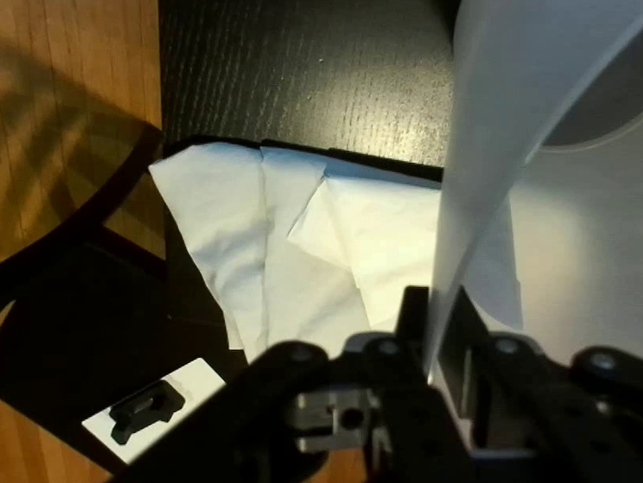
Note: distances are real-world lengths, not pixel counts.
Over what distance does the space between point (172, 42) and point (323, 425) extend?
38.0cm

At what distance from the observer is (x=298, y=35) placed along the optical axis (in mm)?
417

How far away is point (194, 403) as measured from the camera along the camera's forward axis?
37.32 inches

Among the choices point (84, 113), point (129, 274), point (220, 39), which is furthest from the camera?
point (84, 113)

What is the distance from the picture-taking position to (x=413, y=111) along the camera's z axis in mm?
433

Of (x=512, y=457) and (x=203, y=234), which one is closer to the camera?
(x=512, y=457)

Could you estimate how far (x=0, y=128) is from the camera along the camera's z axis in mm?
1371

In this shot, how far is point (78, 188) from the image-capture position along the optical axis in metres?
1.433

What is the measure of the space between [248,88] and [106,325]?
0.624 meters

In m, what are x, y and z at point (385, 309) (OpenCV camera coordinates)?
(0.054, 0.057, 0.485)

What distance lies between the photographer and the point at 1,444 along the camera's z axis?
1806 mm

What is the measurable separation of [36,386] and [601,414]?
1.087 m

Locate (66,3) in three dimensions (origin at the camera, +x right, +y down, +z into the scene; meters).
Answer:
(-0.517, -0.482, 1.195)

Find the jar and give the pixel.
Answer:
(513, 63)

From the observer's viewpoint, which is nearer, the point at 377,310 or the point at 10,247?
the point at 377,310

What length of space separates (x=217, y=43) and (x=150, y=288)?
1.800 feet

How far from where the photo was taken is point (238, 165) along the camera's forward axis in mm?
459

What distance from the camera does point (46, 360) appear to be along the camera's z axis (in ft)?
3.214
